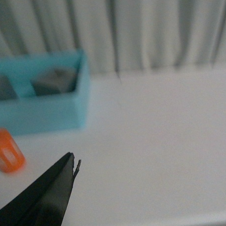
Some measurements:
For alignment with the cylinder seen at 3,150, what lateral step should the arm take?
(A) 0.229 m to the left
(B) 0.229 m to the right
(A) 0.229 m to the left

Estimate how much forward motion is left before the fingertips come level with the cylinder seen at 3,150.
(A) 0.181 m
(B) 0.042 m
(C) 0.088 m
(A) 0.181 m

